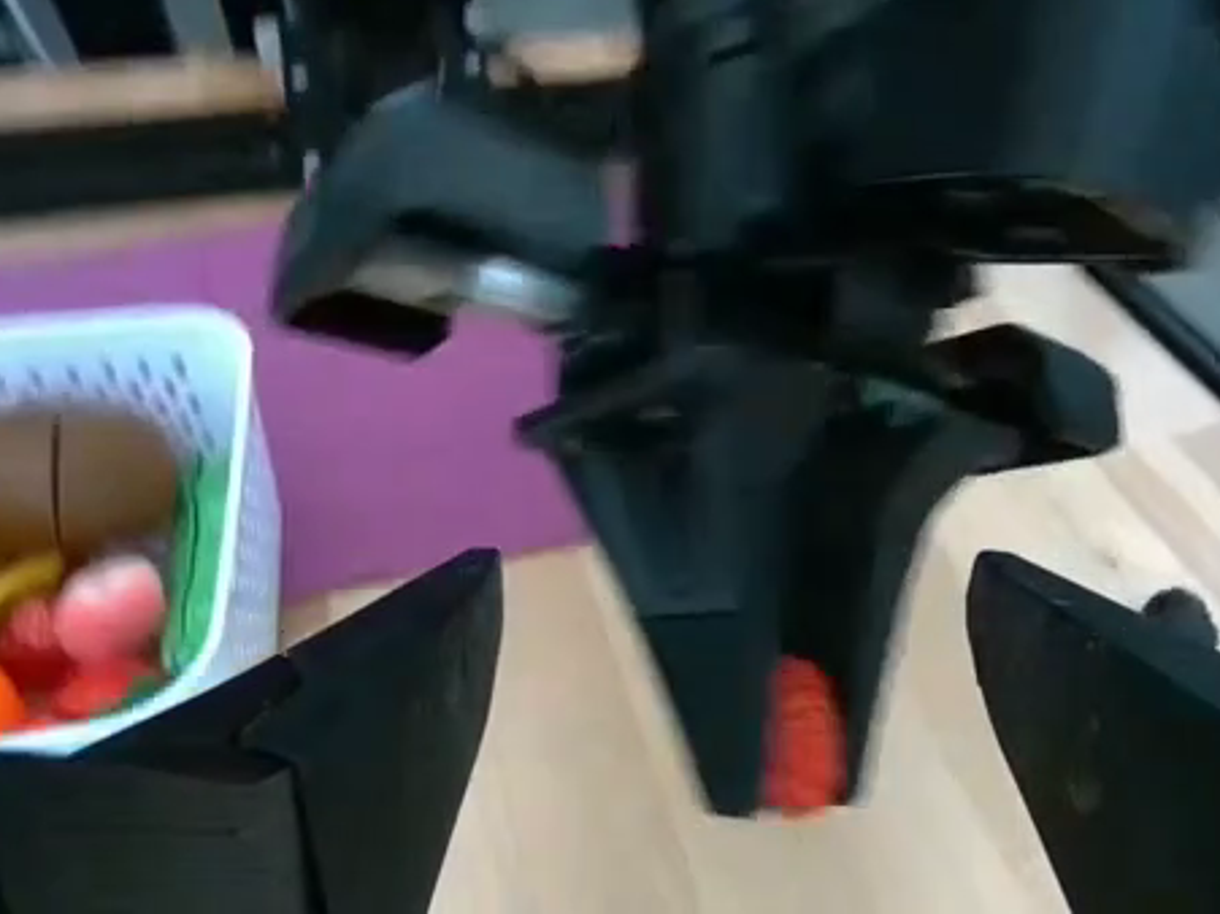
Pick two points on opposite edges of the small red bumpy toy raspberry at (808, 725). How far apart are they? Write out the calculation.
Actual span ≈ 2.6 cm
Opposite edges: (800, 816), (814, 663)
Span in pixels = √((814 - 800)² + (816 - 663)²) = 154 px
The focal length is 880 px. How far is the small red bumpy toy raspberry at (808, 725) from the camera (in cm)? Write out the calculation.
Depth = focal length × actual span / span in pixels = 880 × 2.6 / 154 = 14.9 cm
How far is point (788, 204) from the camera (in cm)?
13.8
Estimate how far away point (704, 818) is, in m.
0.271
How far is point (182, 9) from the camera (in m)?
0.700
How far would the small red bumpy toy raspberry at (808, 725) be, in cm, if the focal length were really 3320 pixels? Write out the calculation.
Depth = focal length × actual span / span in pixels = 3320 × 2.6 / 154 = 56.1 cm
